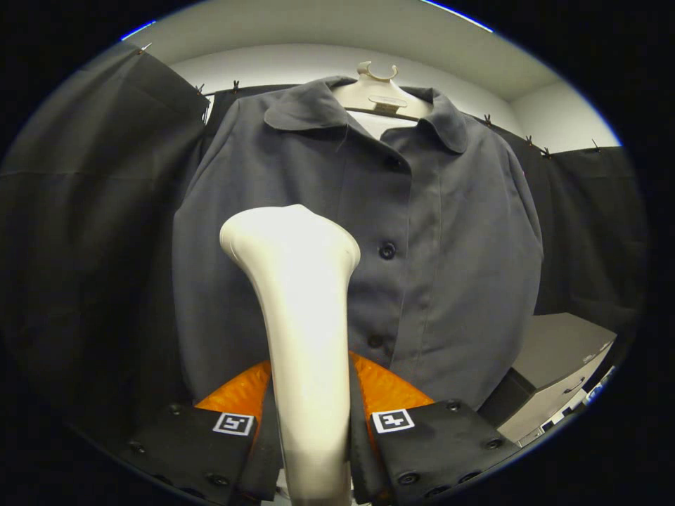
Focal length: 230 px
Query: Which is closer to where the photo was taken from, pixel (412, 242) or the white garment steamer seen at (298, 310)?
Options: pixel (412, 242) | the white garment steamer seen at (298, 310)
Result: the white garment steamer seen at (298, 310)
Query: What depth would a depth sensor at the camera report for the big dark gray shirt seen at (443, 239)?
Options: 12.2 centimeters | 4.2 centimeters | 20.7 centimeters | 7.2 centimeters
Result: 20.7 centimeters
Query: Checking: how far is pixel (177, 184) from my camera right now?
Options: 69.7 centimeters | 14.9 centimeters | 6.9 centimeters | 32.2 centimeters
Result: 69.7 centimeters
Query: From the camera's viewpoint, is pixel (488, 154) closer in than pixel (336, 372)?
Options: No | Yes
Result: No
Query: Estimate the distance from the camera to pixel (365, 425).
Options: 6.4 centimeters | 2.1 centimeters | 3.7 centimeters
Result: 6.4 centimeters
Query: Please report the distance between the lens and pixel (422, 258).
Options: 9.2 centimeters | 20.3 centimeters | 44.6 centimeters
Result: 20.3 centimeters
